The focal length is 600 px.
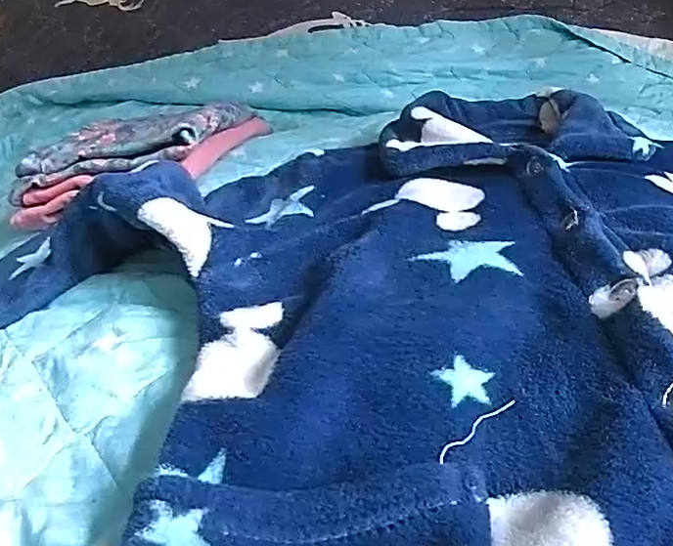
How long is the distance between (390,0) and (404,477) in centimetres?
103.6

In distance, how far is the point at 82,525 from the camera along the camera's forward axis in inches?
8.67

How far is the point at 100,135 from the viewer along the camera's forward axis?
556 millimetres

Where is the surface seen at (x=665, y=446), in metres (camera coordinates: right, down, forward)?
(0.118, 0.061, 0.187)

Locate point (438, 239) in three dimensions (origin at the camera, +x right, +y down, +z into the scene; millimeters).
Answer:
(57, -19, 338)

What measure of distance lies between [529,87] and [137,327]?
2.559 ft

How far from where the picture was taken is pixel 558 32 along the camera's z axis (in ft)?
3.205

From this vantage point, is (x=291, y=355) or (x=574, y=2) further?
(x=574, y=2)

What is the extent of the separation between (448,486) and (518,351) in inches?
3.30

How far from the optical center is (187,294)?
36.4 centimetres

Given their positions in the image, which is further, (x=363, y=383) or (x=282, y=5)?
(x=282, y=5)

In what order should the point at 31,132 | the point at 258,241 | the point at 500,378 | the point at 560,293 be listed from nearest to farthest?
the point at 500,378 → the point at 560,293 → the point at 258,241 → the point at 31,132

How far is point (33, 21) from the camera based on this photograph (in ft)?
3.679

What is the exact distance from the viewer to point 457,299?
0.285 metres

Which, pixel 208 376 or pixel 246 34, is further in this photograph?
pixel 246 34

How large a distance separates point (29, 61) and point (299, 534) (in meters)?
1.237

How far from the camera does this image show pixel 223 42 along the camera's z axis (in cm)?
99.4

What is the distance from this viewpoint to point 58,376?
0.318 metres

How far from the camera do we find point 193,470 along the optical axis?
207 millimetres

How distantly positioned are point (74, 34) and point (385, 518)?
122.9cm

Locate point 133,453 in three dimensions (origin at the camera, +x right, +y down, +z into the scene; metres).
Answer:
(-0.095, 0.076, 0.255)

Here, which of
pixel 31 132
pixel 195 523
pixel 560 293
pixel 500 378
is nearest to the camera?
pixel 195 523

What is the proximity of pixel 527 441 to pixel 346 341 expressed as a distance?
3.67 inches
